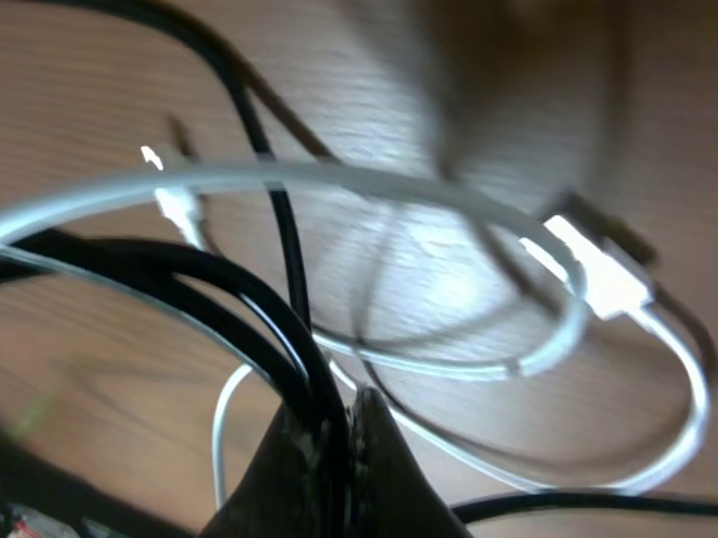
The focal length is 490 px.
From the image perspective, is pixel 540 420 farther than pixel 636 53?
Yes

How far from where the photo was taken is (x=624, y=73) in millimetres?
91

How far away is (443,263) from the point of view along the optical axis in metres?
0.129

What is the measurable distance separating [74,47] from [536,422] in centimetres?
17.1

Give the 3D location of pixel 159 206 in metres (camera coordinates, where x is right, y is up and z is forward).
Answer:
(-0.062, 0.019, 0.147)

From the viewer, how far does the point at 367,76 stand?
104 millimetres

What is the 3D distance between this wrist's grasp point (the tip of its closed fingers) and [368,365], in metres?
0.069

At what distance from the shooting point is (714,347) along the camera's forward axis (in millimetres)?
121

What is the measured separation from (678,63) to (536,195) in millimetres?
34

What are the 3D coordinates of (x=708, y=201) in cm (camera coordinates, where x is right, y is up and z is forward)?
(6.9, 1.3, 10.1)

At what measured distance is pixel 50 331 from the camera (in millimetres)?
222

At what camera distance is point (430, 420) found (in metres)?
0.172

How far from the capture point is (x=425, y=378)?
0.521 feet

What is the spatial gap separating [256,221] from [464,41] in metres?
0.073

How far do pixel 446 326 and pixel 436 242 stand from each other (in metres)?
0.029

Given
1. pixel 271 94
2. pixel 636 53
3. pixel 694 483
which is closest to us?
pixel 636 53

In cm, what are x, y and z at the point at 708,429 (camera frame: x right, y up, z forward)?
(9.3, -4.3, 13.7)

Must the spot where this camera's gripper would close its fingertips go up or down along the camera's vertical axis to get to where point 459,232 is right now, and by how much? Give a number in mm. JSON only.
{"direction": "up", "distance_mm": 43}

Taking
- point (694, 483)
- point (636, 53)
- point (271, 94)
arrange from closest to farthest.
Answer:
point (636, 53), point (271, 94), point (694, 483)

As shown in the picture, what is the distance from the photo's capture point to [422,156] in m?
0.112

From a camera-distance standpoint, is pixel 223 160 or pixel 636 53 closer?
pixel 636 53

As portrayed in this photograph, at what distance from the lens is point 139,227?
0.509ft

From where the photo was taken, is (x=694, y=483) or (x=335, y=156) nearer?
(x=335, y=156)

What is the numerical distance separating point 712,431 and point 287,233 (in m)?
0.126

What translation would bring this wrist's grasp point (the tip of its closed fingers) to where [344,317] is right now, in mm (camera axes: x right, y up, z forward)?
(3, 19, 58)

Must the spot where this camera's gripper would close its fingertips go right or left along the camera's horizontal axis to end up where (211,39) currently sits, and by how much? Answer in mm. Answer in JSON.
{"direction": "left", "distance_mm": 26}

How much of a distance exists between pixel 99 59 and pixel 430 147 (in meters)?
0.088
